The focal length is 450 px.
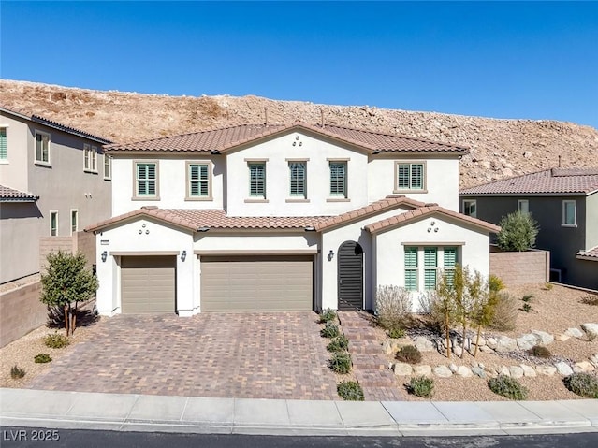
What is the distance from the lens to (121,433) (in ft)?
31.2

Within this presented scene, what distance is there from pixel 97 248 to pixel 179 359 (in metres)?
6.62

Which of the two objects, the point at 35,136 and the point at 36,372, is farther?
the point at 35,136

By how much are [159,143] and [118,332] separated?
28.9ft

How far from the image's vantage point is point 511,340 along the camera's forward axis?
14.8m

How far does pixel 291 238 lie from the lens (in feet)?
59.1

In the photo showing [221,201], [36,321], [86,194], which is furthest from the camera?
[86,194]

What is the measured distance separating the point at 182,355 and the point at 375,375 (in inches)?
227

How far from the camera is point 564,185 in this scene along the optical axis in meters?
25.1

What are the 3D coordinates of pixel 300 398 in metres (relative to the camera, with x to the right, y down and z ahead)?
(0.05, 4.40, 11.29)

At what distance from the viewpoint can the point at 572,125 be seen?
7052 cm

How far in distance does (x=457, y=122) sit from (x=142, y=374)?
64.5 metres

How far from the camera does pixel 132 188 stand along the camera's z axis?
19.9m

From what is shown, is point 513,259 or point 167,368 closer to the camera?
point 167,368

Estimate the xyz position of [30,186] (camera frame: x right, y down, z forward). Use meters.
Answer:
(-12.13, -1.69, 20.31)

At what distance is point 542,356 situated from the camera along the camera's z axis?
14023 mm

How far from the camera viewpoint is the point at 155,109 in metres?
61.4

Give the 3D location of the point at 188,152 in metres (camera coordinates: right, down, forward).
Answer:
(-4.85, -3.13, 19.76)

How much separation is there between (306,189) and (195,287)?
619 centimetres

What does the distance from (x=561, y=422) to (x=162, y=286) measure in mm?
13868

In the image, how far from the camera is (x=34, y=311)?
15.5 metres

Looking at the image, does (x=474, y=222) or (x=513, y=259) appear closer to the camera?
(x=474, y=222)

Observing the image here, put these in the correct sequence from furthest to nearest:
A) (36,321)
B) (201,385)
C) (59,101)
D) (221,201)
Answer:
1. (59,101)
2. (221,201)
3. (36,321)
4. (201,385)
